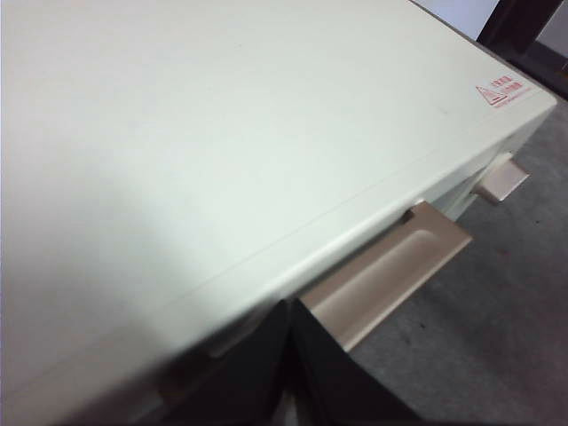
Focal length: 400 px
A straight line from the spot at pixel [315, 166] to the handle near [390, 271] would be two inches long.
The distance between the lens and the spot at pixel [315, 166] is six inches.
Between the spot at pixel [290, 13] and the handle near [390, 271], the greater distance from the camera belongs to the spot at pixel [290, 13].
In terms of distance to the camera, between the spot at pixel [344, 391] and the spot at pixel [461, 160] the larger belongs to the spot at pixel [461, 160].
